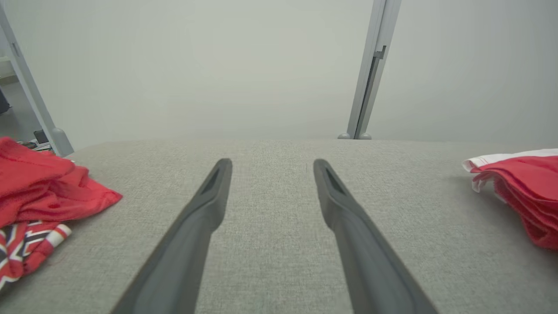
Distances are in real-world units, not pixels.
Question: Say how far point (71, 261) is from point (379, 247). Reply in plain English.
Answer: Looks like 0.248 m.

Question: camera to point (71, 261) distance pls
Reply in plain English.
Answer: 0.176 m from the camera.

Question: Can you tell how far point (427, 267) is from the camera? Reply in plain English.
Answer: Looks like 0.174 m.

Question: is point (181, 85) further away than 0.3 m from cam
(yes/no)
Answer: yes

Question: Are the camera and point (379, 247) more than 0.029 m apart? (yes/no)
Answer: yes

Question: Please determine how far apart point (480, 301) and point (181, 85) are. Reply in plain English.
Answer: Close to 0.700 m.

